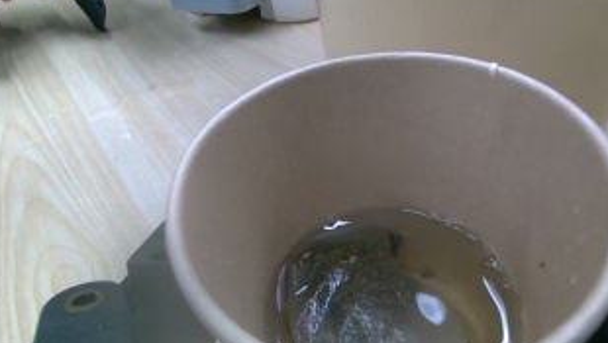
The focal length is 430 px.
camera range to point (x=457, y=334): 8.3 centimetres
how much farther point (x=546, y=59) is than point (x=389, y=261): 3.5 centimetres
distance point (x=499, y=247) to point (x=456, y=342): 2.2 centimetres
